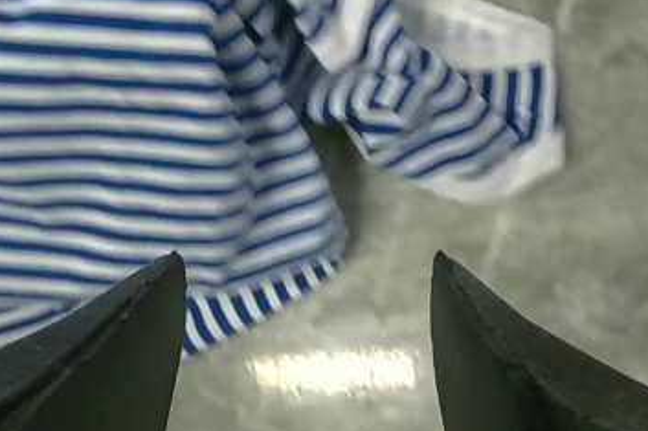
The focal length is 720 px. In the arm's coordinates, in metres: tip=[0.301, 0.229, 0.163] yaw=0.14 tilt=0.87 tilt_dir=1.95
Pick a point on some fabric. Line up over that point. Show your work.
Fabric: at (81, 21)
Where the gripper would land: (424, 218)
Gap right in the picture: about -0.091 m
Gap up in the picture: about 0.067 m
Picture right, in the arm's axes = (cos(yaw), sin(yaw)) = (cos(0.14), sin(0.14)) = (0.990, 0.140)
Picture up, in the arm's axes = (-sin(yaw), cos(yaw)) = (-0.140, 0.990)
Move = gap right * picture right + gap up * picture up = -0.091 * (0.990, 0.140) + 0.067 * (-0.140, 0.990) = (-0.099, 0.054) m
Target = tip + move = (0.301, 0.229) + (-0.099, 0.054) = (0.202, 0.283) m
Distance to move = sqrt((-0.099)^2 + 0.054^2) = 0.113 m
Already lined up (within 0.02 m)? 0.113 >= 0.02, so no
